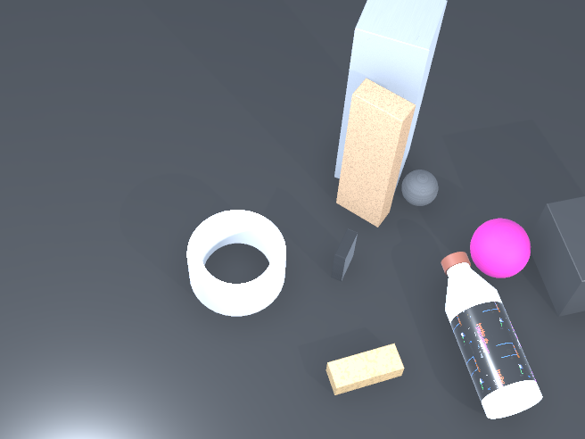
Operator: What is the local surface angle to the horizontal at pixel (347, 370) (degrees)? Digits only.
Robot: 0
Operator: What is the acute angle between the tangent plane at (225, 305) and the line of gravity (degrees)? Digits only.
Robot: 0
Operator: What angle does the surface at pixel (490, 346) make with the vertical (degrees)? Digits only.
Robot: 71
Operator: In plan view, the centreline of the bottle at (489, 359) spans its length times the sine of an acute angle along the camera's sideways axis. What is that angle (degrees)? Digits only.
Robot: 19
